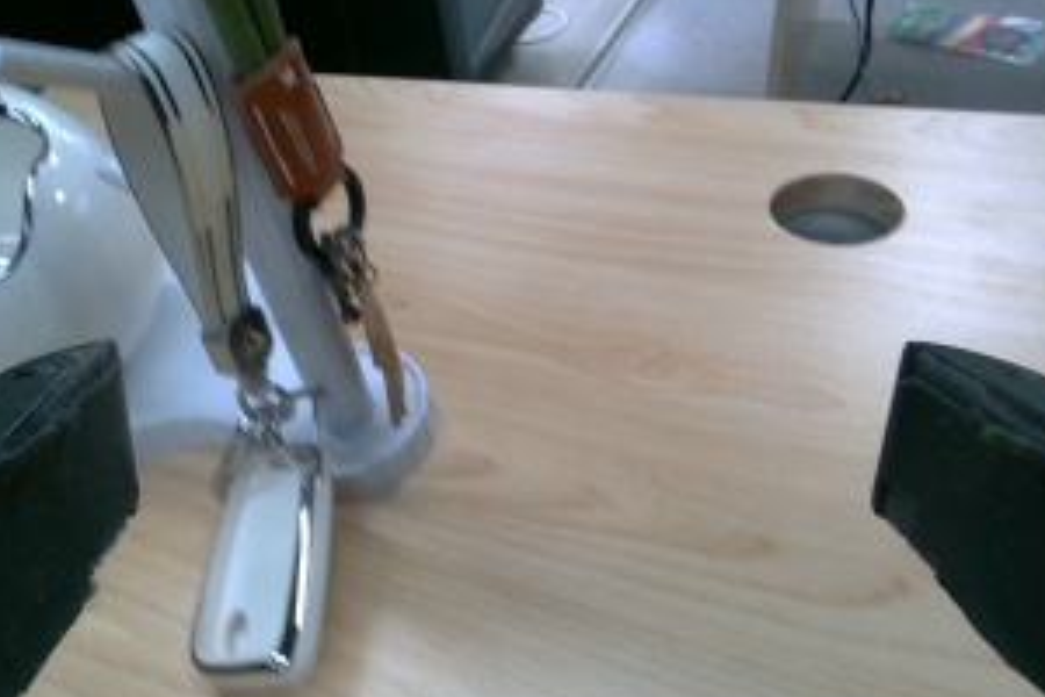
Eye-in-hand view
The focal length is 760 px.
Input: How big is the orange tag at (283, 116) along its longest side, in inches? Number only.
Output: 1.3
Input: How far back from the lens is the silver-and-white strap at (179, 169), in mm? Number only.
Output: 163
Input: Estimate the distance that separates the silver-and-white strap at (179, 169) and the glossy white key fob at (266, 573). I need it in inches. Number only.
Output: 4.2
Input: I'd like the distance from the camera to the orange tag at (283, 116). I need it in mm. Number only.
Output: 172
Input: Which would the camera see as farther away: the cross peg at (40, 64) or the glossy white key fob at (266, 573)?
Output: glossy white key fob
